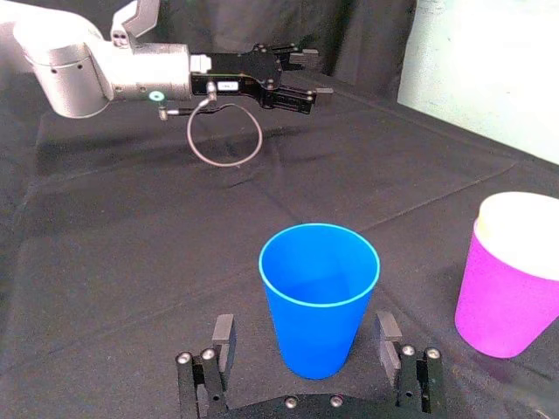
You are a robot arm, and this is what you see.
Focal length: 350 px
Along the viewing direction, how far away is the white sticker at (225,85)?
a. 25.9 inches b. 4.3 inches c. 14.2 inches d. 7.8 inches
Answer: c. 14.2 inches
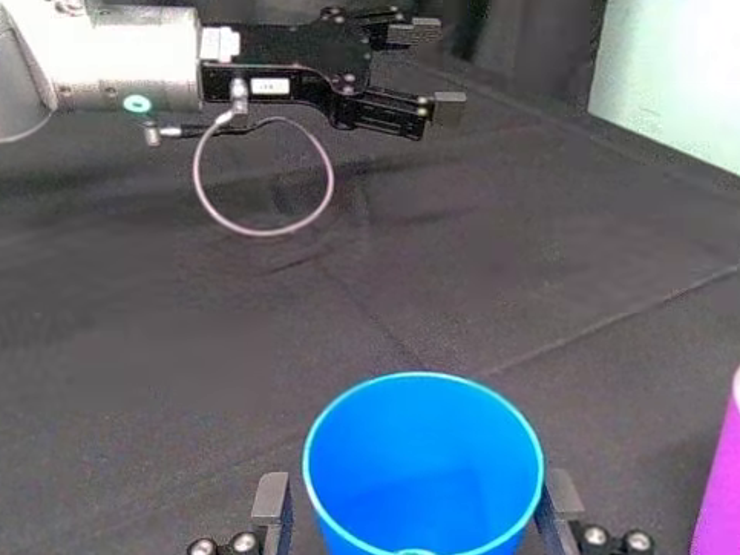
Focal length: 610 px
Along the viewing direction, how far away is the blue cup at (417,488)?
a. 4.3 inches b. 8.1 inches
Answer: b. 8.1 inches
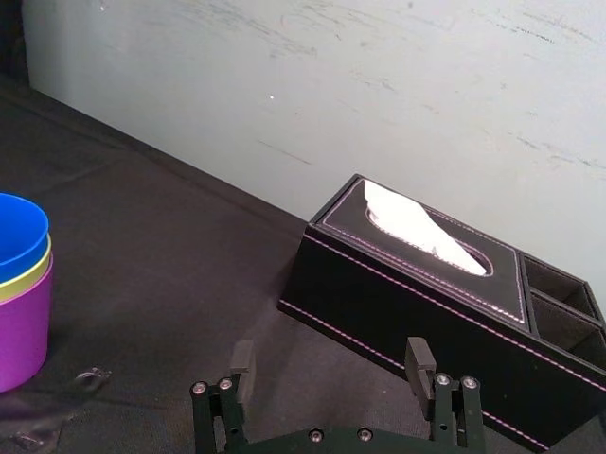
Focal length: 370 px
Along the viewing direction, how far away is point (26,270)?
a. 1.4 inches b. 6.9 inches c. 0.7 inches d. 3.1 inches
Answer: b. 6.9 inches
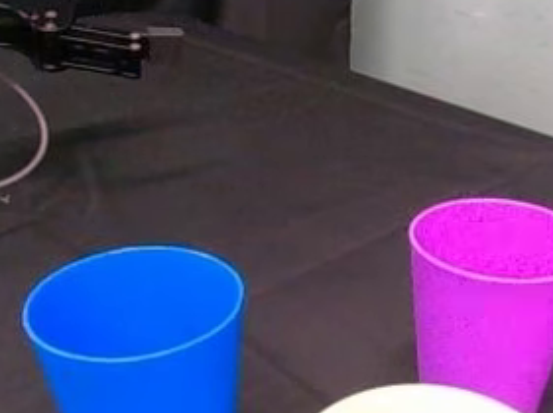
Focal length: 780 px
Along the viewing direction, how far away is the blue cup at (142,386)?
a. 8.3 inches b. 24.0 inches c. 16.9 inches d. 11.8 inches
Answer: a. 8.3 inches
